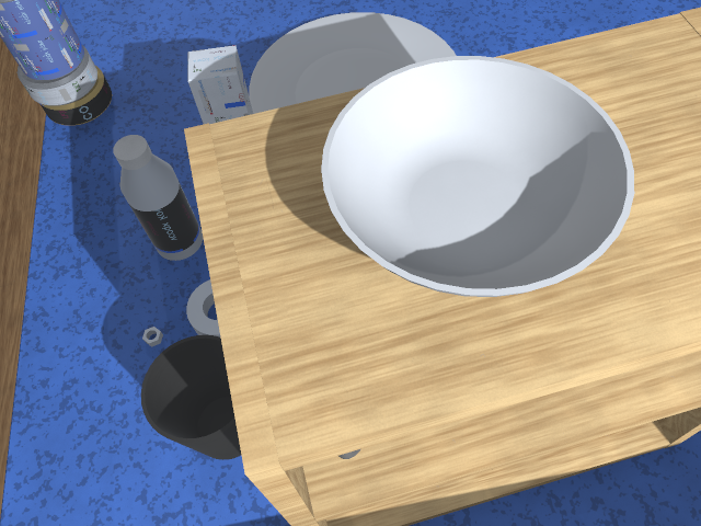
Estimate how far from the lens the cup @ (192,397) is.

540 mm

Say the depth of the bowl @ (478,175).

316 mm

Estimate, in the real 3D scene, the distance from the bowl @ (478,175) to the bottle @ (157,199).

353 mm

How far is the bottle @ (157,199) from where the picture was taken?

569 mm

Depth reading at pixel (324,39)?

811 mm

